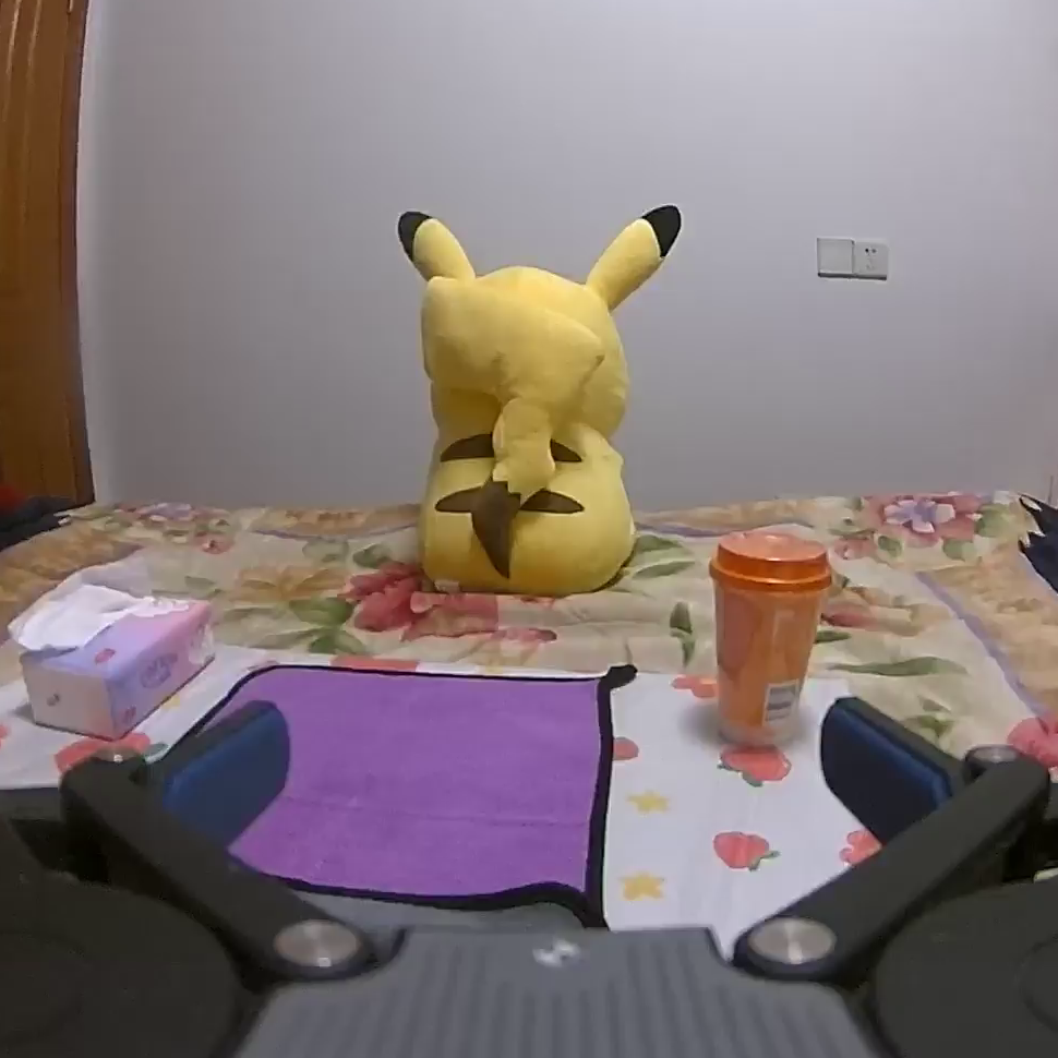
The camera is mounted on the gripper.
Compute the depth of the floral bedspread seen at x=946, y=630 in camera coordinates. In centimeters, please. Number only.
72
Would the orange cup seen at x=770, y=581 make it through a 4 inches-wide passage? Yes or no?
yes
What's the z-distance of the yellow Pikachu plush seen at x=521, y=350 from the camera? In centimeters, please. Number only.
78
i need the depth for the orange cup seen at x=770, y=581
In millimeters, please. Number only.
484
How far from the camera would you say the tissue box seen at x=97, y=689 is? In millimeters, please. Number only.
486
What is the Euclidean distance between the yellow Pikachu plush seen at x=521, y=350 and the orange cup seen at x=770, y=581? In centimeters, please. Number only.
40
